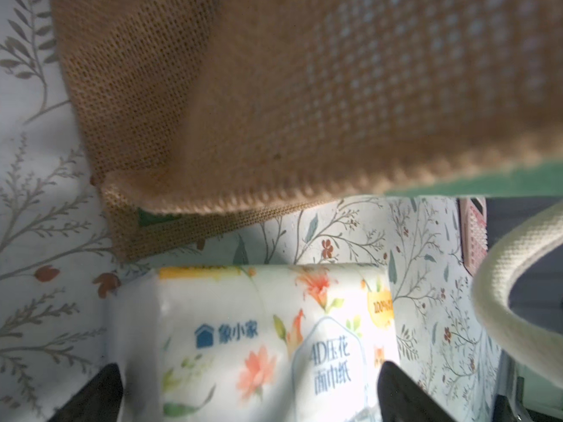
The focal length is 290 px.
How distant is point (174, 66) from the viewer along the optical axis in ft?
0.383

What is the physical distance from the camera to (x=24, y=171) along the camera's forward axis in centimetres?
10.9

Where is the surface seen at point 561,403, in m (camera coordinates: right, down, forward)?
(0.396, 0.259, 0.461)

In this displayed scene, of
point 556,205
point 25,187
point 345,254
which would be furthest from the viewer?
point 345,254

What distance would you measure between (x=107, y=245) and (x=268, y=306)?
0.083m

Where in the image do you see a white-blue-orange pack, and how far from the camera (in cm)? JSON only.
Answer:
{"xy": [252, 357], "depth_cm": 9.0}

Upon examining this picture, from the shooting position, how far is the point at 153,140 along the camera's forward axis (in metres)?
0.130

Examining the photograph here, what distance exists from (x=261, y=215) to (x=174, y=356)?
0.123 meters

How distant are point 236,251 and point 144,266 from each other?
0.058 meters

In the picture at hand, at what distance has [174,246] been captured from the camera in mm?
146

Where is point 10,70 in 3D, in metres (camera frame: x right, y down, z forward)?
(-0.117, -0.057, 0.112)

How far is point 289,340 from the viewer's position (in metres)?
0.101

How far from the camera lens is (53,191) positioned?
115mm

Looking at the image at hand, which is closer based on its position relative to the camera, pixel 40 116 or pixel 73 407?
pixel 73 407

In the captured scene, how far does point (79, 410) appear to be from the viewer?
6.7 cm

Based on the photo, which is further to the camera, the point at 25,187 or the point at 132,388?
the point at 25,187

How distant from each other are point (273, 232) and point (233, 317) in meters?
0.117

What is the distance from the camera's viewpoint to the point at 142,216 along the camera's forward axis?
133mm
